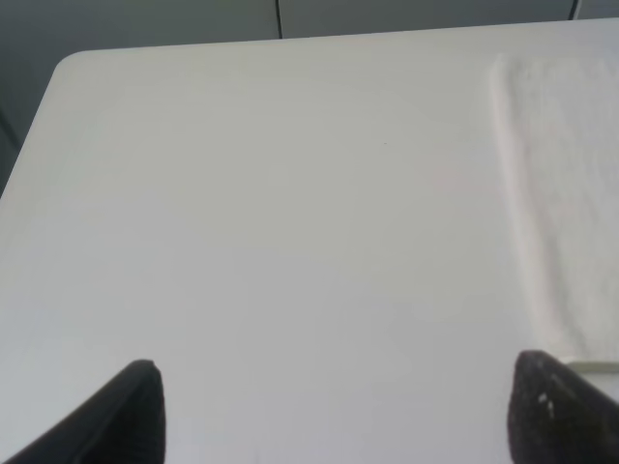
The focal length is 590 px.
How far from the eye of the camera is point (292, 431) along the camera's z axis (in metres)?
0.37

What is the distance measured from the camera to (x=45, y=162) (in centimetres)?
53.9

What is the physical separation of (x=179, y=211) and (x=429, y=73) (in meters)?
0.29

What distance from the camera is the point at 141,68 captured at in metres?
0.63

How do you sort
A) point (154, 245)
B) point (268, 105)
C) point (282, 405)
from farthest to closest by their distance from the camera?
point (268, 105) > point (154, 245) > point (282, 405)

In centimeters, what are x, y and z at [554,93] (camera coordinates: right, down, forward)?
(23.5, -12.9, 56.7)

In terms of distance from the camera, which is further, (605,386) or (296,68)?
(296,68)

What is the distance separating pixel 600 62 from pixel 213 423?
1.686 ft

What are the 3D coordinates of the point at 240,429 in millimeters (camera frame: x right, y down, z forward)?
(-43, 126, 371)

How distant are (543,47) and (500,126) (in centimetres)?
14.3

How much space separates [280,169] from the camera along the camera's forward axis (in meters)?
0.52

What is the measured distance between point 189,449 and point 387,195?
0.25 meters

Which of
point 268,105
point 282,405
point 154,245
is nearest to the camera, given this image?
point 282,405

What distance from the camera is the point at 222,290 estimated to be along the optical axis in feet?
1.45

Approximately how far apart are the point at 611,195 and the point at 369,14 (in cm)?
36.6

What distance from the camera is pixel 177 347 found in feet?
1.35

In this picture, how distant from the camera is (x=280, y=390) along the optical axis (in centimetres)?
38.7

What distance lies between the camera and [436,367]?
0.39m

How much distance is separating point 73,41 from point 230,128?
11.81 inches

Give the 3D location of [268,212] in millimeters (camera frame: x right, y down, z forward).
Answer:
(-33, -14, 490)

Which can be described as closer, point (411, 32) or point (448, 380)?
point (448, 380)

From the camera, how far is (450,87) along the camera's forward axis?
58.8 cm
